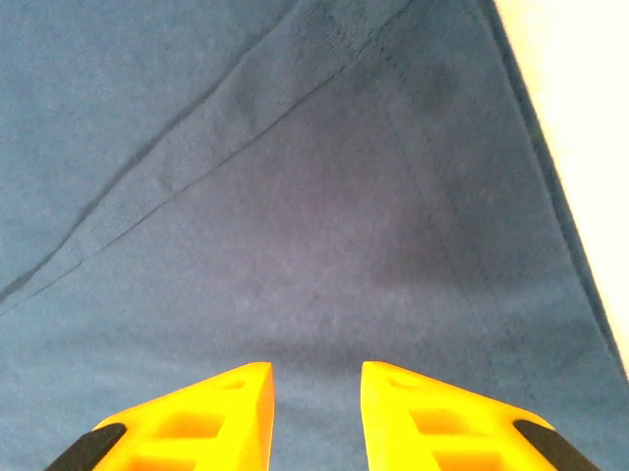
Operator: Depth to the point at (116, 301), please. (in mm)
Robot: 167 mm
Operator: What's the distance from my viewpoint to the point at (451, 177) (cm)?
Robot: 9.8 cm
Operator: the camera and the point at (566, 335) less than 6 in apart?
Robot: yes
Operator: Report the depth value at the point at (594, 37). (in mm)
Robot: 77 mm
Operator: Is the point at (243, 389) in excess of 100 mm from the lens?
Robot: no
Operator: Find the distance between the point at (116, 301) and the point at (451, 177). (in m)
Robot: 0.145 m
